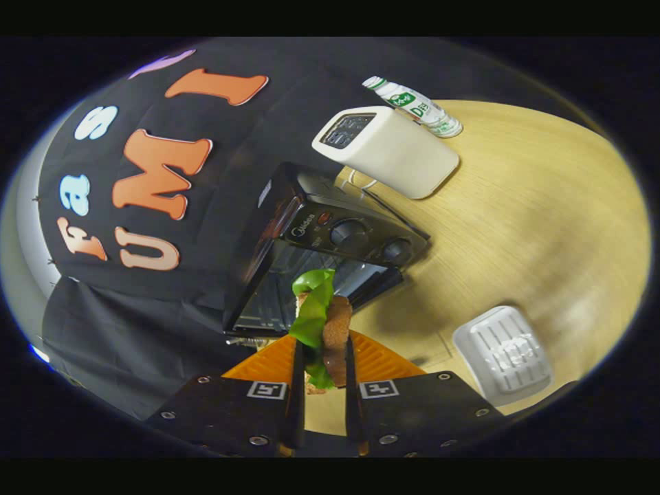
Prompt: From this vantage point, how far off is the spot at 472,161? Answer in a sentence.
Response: The depth at the spot at 472,161 is 23.9 centimeters.

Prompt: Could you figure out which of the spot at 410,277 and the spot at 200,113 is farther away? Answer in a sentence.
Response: Comparing the spot at 410,277 with the spot at 200,113, the object at greater depth is the spot at 200,113.

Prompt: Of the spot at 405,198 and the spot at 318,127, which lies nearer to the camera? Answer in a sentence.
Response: When the spot at 405,198 and the spot at 318,127 are compared by distance to the camera, the closer is the spot at 405,198.

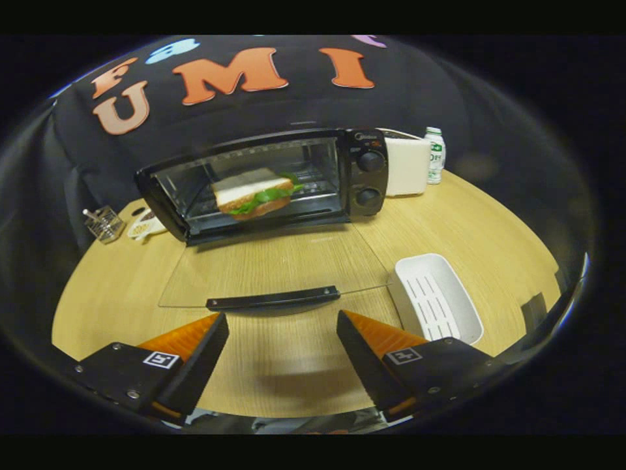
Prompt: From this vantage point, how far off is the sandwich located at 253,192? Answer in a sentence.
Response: The depth at the sandwich located at 253,192 is 26.9 centimeters.

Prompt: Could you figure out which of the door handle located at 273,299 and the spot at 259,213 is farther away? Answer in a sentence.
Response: Comparing the door handle located at 273,299 with the spot at 259,213, the object at greater depth is the spot at 259,213.

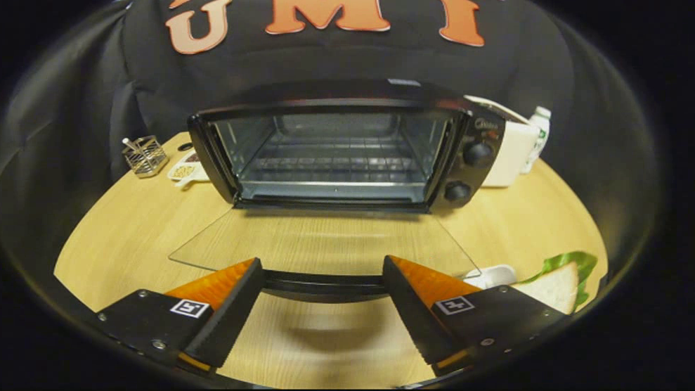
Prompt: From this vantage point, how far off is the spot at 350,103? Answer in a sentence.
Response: The depth at the spot at 350,103 is 21.4 centimeters.

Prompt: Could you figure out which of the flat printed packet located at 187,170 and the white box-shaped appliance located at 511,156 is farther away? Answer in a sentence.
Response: Comparing the flat printed packet located at 187,170 with the white box-shaped appliance located at 511,156, the object at greater depth is the flat printed packet.

